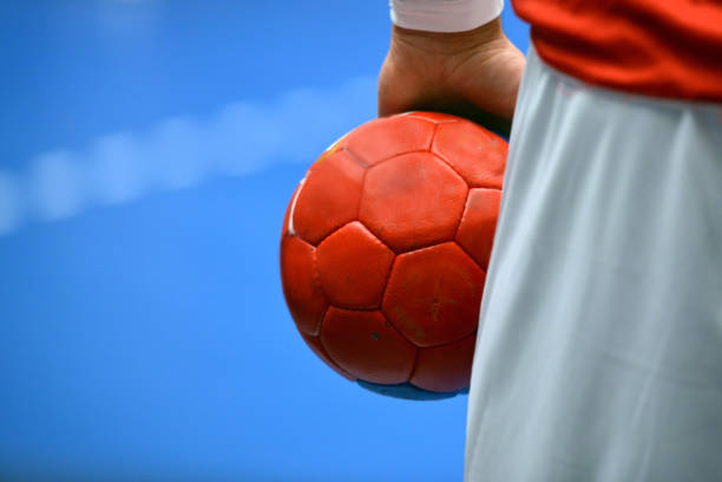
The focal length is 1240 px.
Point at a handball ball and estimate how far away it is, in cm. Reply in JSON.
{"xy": [394, 252], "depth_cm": 78.8}
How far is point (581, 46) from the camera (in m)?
0.591
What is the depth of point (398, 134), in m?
0.817
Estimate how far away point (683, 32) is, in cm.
56.3
